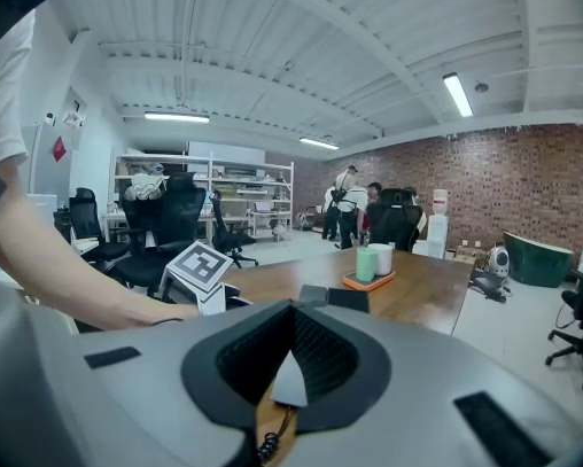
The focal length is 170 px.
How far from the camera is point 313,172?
554.6 centimetres

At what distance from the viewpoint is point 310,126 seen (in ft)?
13.004

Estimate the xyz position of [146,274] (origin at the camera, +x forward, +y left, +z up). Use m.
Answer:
(1.057, 1.059, -0.329)

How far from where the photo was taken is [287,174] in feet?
16.376

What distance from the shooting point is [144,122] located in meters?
2.812

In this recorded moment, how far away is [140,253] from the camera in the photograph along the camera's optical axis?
1.395m

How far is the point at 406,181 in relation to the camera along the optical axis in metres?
3.486

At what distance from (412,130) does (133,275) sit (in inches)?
206.60

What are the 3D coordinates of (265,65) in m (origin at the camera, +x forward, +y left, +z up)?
(1.846, 0.374, 2.413)

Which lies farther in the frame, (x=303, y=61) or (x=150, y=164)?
(x=150, y=164)

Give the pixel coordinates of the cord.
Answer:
(265, 448)

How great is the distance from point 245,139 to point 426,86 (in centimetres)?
403.0

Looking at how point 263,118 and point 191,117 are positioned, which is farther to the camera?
point 263,118

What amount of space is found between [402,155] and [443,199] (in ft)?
4.963

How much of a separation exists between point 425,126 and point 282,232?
14.578ft

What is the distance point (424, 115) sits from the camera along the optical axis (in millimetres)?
2666

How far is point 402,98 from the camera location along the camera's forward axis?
2.297m
